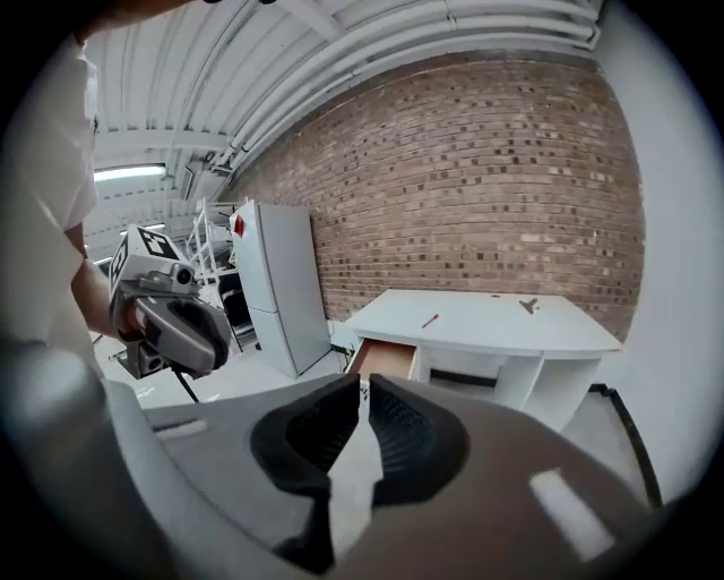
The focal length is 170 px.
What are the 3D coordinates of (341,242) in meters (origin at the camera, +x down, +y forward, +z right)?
(-0.409, 1.478, -0.186)

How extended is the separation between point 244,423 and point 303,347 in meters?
1.64

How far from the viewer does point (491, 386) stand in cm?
100.6

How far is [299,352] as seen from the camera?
1472 millimetres

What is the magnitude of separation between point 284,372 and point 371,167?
1.97 metres

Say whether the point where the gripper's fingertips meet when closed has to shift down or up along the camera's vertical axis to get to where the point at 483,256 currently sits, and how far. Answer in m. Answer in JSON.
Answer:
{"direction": "up", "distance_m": 0.257}

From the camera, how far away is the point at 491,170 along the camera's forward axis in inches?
29.87

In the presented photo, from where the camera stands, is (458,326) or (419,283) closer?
(458,326)

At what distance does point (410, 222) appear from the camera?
44.20 inches

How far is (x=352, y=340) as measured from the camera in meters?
1.67

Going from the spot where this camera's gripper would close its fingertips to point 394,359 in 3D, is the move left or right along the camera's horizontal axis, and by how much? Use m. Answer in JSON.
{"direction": "right", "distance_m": 0.174}

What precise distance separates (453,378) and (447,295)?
69.5cm

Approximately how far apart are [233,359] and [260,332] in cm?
84.2

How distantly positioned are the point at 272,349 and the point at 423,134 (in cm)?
214.3

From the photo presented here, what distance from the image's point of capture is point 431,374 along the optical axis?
124.9 cm

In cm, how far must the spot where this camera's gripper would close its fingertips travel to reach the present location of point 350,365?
75.3

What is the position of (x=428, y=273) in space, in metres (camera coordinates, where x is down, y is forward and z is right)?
(-0.109, 1.153, 0.463)

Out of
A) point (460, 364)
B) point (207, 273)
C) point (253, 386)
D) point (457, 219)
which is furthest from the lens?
point (207, 273)

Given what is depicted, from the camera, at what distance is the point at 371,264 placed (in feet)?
4.50

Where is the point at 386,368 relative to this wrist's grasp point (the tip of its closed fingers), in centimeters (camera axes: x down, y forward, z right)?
(34.9, 70.9, 12.9)

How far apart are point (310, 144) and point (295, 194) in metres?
0.53

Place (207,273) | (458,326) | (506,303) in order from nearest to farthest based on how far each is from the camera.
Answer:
(458,326) → (506,303) → (207,273)

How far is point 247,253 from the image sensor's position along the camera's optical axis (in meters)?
1.23

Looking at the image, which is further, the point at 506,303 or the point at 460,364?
the point at 460,364

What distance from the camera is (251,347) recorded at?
203.8cm

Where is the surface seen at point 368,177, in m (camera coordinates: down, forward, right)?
(-0.858, 1.177, 0.047)

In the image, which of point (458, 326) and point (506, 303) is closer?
point (458, 326)
